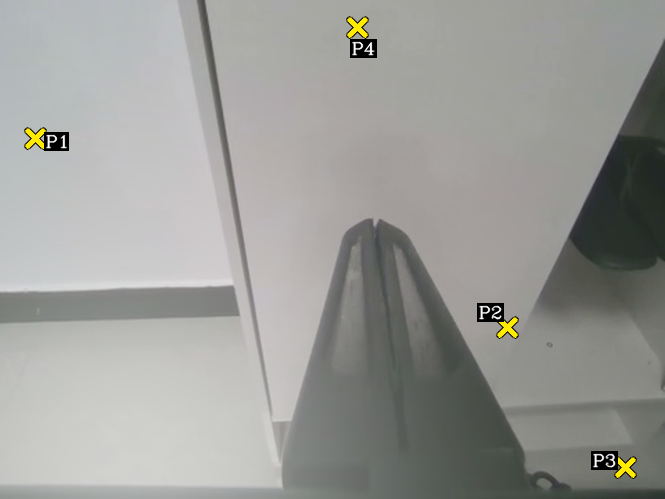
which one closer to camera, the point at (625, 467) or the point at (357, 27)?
Should be the point at (357, 27).
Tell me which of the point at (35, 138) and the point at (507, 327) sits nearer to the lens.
The point at (507, 327) is closest.
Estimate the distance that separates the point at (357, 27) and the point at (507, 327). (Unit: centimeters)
That's roughly 27.9 centimeters.
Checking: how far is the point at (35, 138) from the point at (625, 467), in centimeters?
Roughly 83.7 centimeters in a straight line.
